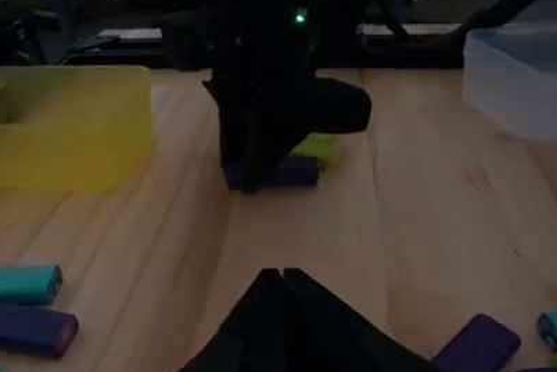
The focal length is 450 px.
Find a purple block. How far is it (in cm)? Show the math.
Pixel: (20, 329)
Edges: (6, 349), (13, 305)
Span in pixels = sqrt((13 - 6)**2 + (349 - 305)**2) = 45 px
Physical span ~ 2.5 cm
Distance from the camera = focal length * physical span / span in pixels = 450 * 2.5 / 45 = 25.0 cm
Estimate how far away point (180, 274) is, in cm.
30.2
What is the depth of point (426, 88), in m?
0.506
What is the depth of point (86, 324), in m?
0.273
